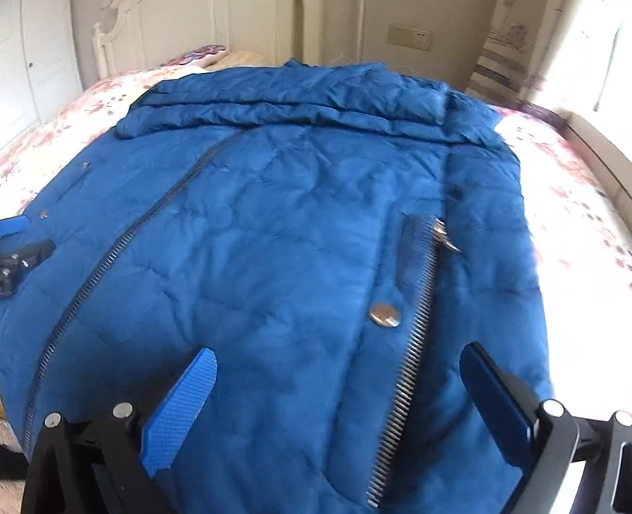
Now find how far the spot at 463,380 is from the spot at 351,176. Report lengths in inches. ~6.0 inches.
Tell me how much more distant the spot at 351,176 is than the spot at 463,380. Report lengths in inches. ~4.3 inches.
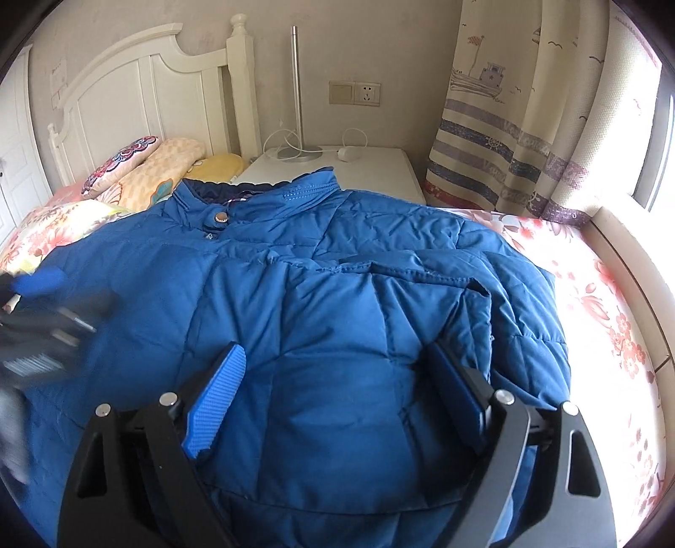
Now find how far the spot at 513,369 is from the spot at 119,211. Report lengths in inches. ~19.8 inches.
Tell me how much more distant the spot at 119,211 is than the spot at 392,472. Report lengths in inches. ~9.1 inches.
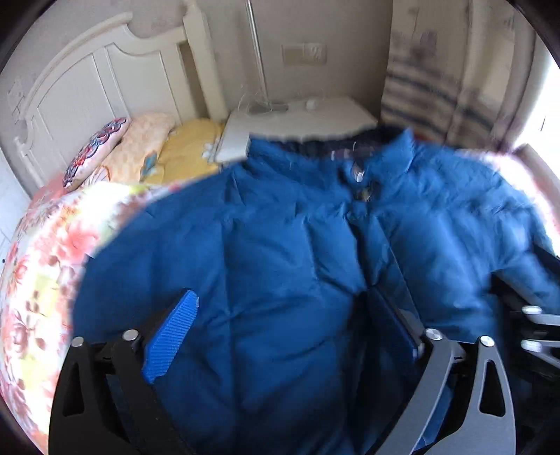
Now find how far the spot at 235,386 is from the spot at 430,182. Report lengths in inches. ~8.5 inches.
Tell me how much more distant the spot at 124,193 is than the spot at 281,320. Report lengths in inches. ~5.9 inches.
